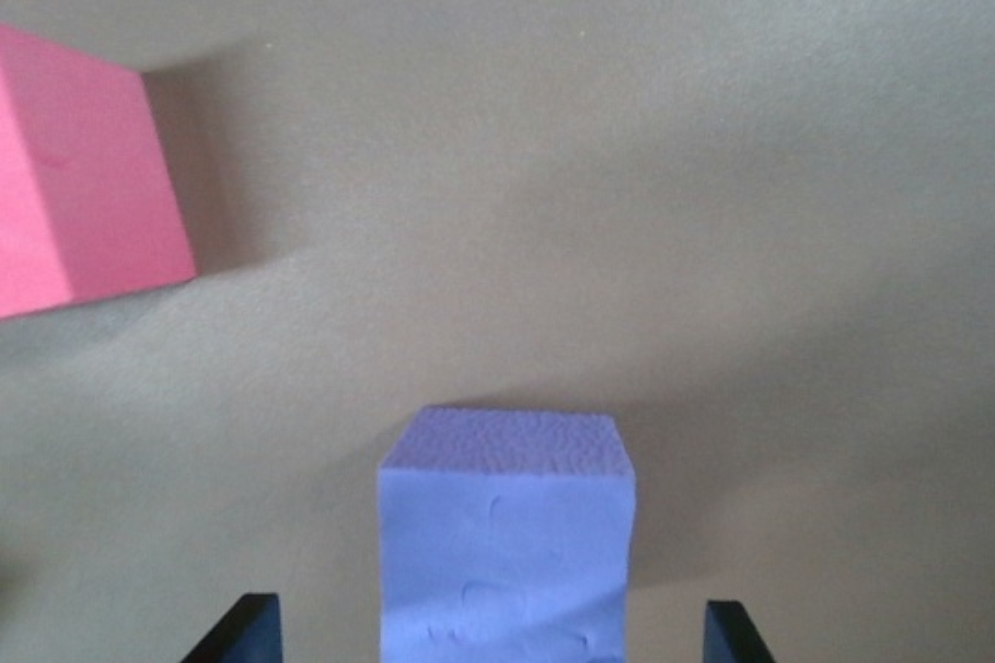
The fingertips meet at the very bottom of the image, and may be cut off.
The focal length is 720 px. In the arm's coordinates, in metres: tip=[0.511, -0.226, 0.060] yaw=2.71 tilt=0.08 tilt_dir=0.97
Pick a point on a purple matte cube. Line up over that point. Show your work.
Purple matte cube: pixel (505, 563)
Spot straight below the gripper: (495, 625)
Error right in the picture ≈ 0.004 m
Error up in the picture ≈ 0.016 m
Picture right, in the arm's axes = (cos(yaw), sin(yaw)) = (cos(2.71), sin(2.71)) = (-0.908, 0.418)
Picture up, in the arm's axes = (-sin(yaw), cos(yaw)) = (-0.418, -0.908)
Move = error right × picture right + error up × picture up = 0.004 × (-0.908, 0.418) + 0.016 × (-0.418, -0.908) = (-0.010, -0.013) m
New position = tip + move = (0.511, -0.226) + (-0.010, -0.013) = (0.501, -0.239) m
Distance to move = √((-0.010)² + (-0.013)²) = 0.016 m
Lined up to begin with (within 0.02 m)? 0.016 < 0.02, so yes
